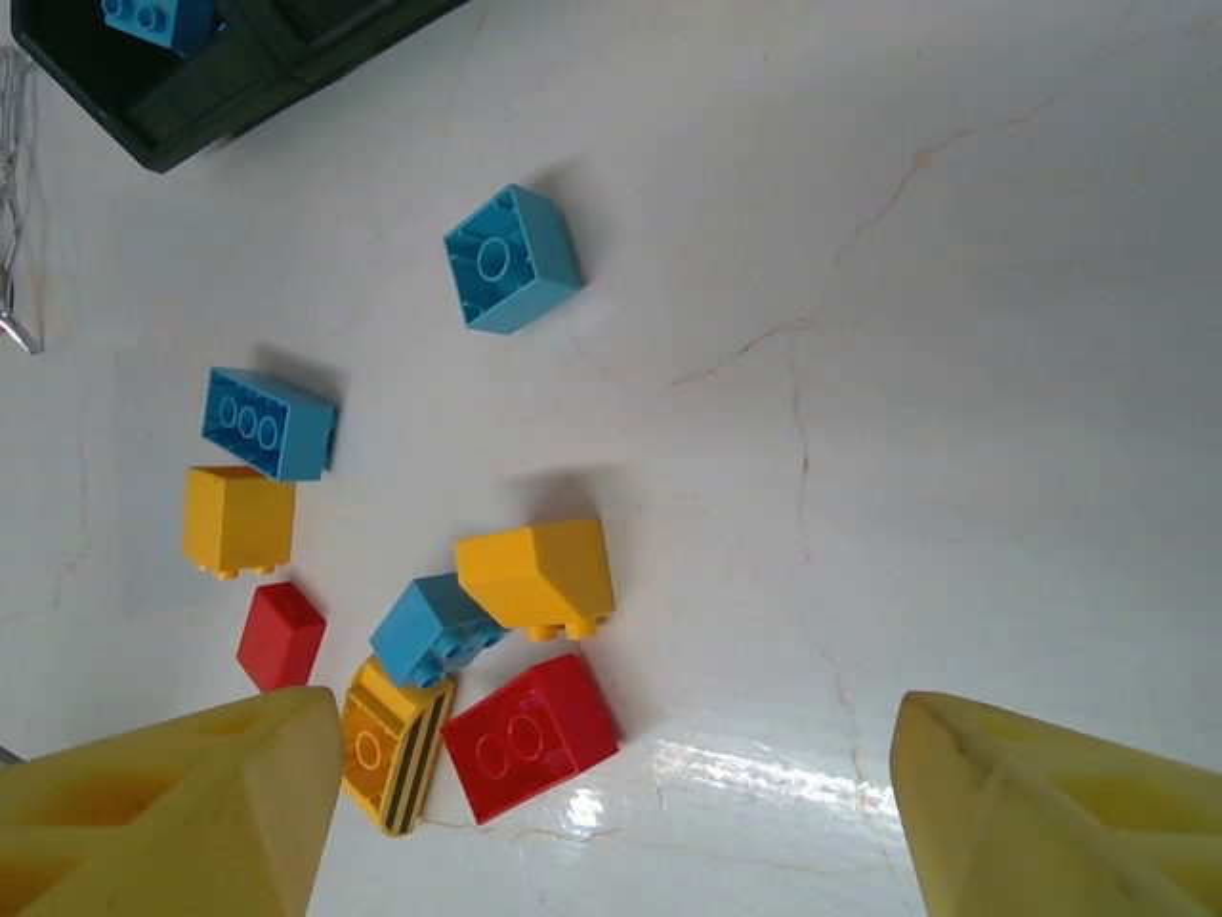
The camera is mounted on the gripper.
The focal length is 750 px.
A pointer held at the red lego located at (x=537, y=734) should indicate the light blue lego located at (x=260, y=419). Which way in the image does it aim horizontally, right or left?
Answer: left
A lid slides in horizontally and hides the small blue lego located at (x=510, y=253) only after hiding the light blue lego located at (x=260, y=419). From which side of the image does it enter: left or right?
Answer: left
